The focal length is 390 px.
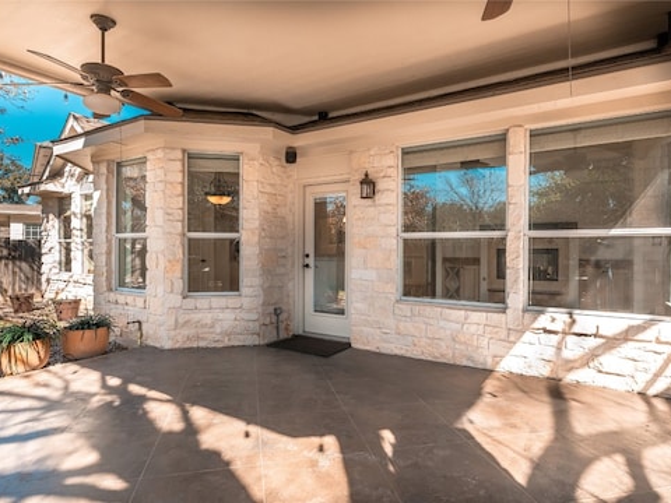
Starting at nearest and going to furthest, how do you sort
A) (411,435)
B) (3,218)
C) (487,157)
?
1. (411,435)
2. (487,157)
3. (3,218)

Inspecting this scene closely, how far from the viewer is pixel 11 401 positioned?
318cm

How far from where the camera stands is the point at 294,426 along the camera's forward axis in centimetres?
276

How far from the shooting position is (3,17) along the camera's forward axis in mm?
3200

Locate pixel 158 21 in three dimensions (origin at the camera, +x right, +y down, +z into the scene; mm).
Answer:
(-1465, -1901, 3235)

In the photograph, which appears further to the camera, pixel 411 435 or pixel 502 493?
pixel 411 435

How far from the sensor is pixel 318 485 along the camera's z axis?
6.86ft

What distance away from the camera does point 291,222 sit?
544 cm

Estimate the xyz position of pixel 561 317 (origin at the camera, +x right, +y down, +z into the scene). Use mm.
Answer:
(2168, 640, 3775)

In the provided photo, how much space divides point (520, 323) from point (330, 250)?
249 cm

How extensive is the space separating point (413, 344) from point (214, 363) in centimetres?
222

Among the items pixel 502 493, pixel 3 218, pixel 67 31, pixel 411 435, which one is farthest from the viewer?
pixel 3 218

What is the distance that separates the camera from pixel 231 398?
326 centimetres

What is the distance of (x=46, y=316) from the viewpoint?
7.42 m

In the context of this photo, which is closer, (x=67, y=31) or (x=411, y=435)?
(x=411, y=435)

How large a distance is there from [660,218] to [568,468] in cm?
250

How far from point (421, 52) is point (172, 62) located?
2486 millimetres

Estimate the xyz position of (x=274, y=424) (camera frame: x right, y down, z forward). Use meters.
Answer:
(-0.44, 1.24, 2.80)

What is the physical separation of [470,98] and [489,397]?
2.77m

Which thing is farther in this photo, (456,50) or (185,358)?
(185,358)

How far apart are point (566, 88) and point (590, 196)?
1.04 metres

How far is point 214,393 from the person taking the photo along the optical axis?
3.38m

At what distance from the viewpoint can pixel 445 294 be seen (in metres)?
4.45
